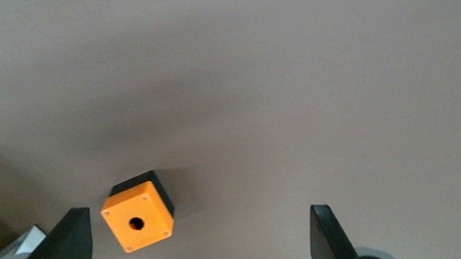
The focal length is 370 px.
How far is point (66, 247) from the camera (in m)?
0.12
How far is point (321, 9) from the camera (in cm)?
50.8
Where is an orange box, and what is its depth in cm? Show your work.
Location: (138, 210)
Edge pixels: (125, 182), (151, 244)
Apparent size = sqrt((151 - 125)^2 + (244 - 182)^2) = 67 px
Actual size ≈ 9.6 cm
Distance = focal length * actual size / apparent size = 370 * 9.6 / 67 = 53.0 cm
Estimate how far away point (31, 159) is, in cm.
55.4
